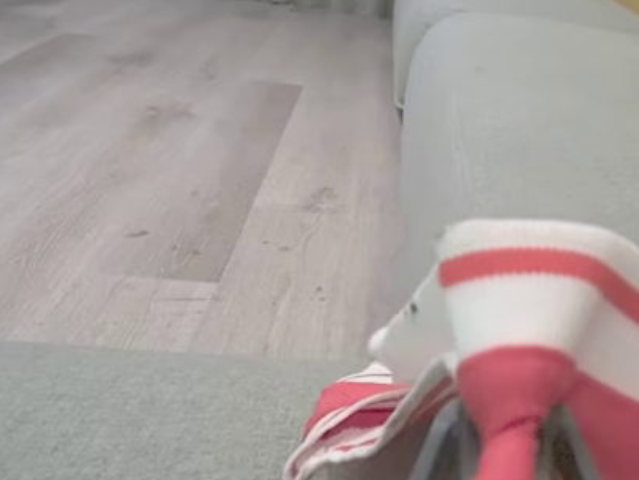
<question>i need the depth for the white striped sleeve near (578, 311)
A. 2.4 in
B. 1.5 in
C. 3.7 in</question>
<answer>C.</answer>
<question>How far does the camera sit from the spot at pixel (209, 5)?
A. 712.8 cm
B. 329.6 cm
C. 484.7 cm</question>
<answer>B.</answer>
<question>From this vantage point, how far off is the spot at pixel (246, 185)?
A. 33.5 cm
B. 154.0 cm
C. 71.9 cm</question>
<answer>B.</answer>
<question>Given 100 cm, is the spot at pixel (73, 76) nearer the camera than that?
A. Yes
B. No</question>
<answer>B.</answer>
